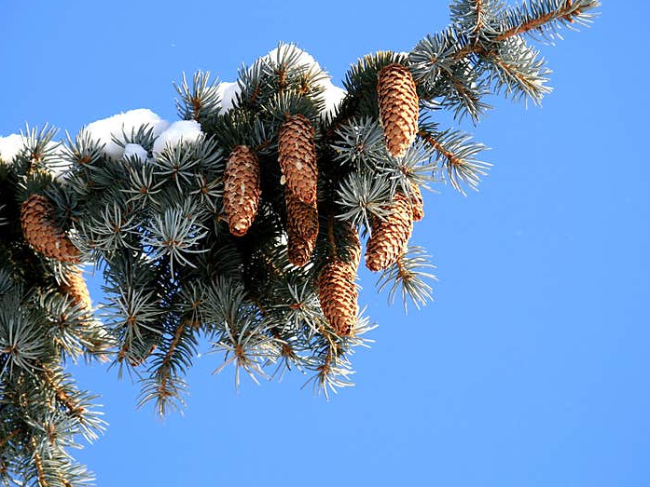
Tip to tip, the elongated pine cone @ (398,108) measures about 0.3 feet.
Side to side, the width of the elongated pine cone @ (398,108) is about 0.1 feet.
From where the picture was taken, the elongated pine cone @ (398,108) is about 4.0 feet away.
